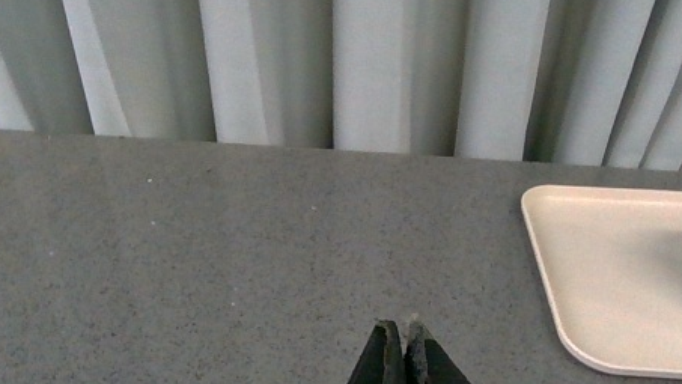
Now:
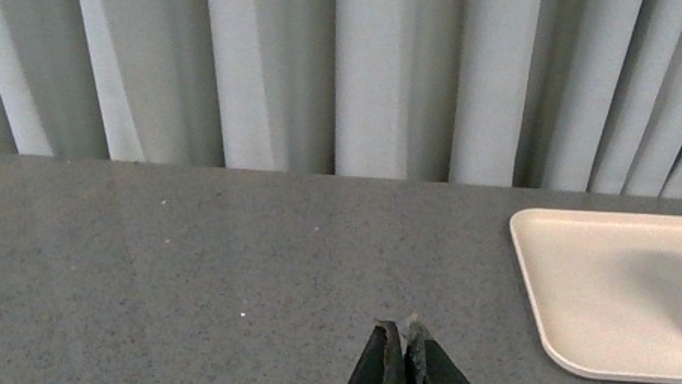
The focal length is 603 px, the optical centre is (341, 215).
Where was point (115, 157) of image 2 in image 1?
[99, 131]
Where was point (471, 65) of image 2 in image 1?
[480, 30]
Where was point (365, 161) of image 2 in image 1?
[365, 133]
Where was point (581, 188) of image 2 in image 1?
[597, 163]
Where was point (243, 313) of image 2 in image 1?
[233, 303]
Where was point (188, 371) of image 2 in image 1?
[174, 368]
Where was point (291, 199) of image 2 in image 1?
[286, 176]
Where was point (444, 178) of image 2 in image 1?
[450, 151]
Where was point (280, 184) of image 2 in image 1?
[275, 160]
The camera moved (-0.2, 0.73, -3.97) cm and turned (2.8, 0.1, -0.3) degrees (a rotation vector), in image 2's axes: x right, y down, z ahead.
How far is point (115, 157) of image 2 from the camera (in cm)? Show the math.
In image 1: (99, 131)
Lens distortion: small
Without the rotation = (99, 131) rotated by (-2.8, -0.1, 0.3) degrees = (100, 160)
Parallax in x = 100 − 115 = -15 px
Pixels from centre = 100 − 341 = -241 px
Depth = (focal length × move right − pixels from centre × move ahead) ÷ parallax = (603 × (-0.2) − (-241) × (-3.97)) ÷ (-15) = (-120.6 − 956.77) ÷ (-15) = -1077.37 ÷ (-15) = 71.8 cm
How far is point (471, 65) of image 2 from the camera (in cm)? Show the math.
In image 1: (480, 30)
Lens distortion: small
Without the rotation = (480, 30) rotated by (-2.8, -0.1, 0.3) degrees = (478, 63)
Parallax in x = 478 − 471 = 7 px, too small to triangulate
Estimated depth ≈ 61.0 cm
